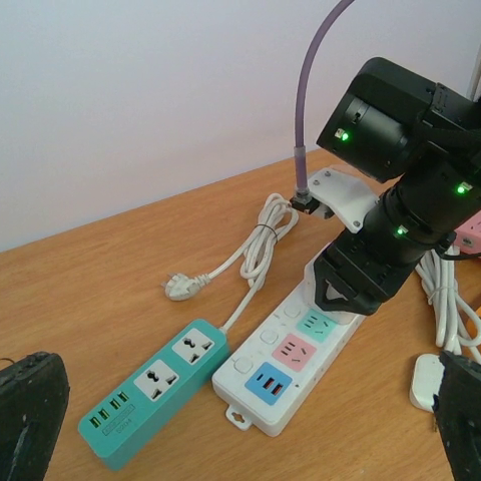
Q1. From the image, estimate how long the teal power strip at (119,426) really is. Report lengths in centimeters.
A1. 15.6 centimetres

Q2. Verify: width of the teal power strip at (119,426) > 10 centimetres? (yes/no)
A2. no

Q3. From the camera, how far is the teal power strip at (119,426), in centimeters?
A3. 34.8 centimetres

